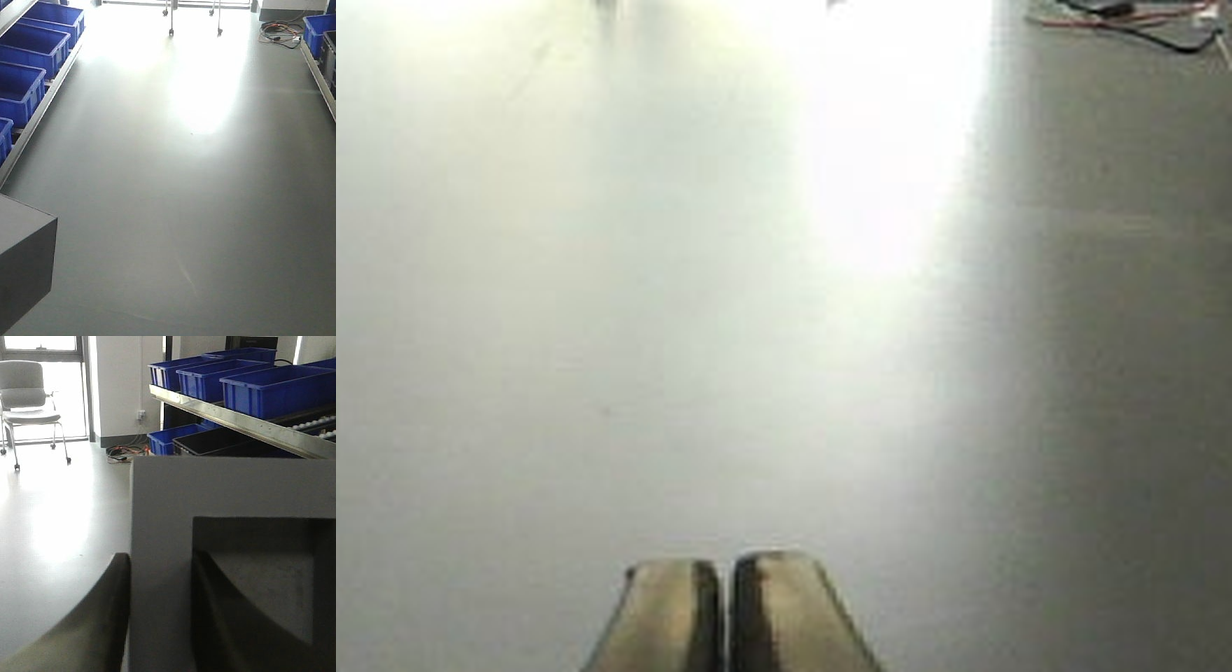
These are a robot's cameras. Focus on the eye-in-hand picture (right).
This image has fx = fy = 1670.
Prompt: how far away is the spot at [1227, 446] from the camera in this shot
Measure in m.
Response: Somewhere near 1.876 meters.

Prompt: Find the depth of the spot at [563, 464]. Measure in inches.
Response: About 71.5 inches from the camera.

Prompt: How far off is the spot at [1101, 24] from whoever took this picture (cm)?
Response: Depth: 304.3 centimeters.

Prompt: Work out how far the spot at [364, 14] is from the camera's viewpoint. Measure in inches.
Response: Somewhere near 120.6 inches.

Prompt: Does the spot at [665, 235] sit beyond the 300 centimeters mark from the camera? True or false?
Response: False.

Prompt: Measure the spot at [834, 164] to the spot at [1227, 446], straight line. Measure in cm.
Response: Best guess: 85.6 centimeters.

